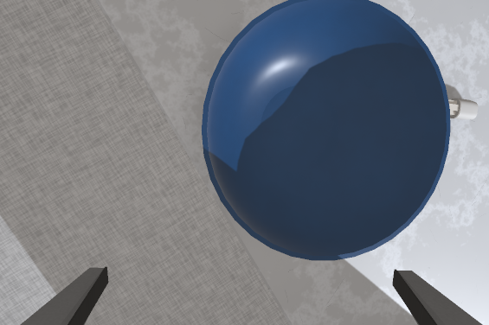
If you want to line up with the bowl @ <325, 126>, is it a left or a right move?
Going by the photo, right.
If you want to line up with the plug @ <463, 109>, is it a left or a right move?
Going by the photo, right.
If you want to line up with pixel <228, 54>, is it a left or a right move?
Going by the photo, left.
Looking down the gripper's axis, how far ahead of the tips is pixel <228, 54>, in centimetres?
Roughly 8.4 centimetres ahead of the tips.
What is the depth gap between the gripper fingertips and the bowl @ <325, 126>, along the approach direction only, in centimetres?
Around 14.8 centimetres to go.
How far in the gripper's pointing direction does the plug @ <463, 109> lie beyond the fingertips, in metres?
0.163 metres ahead.
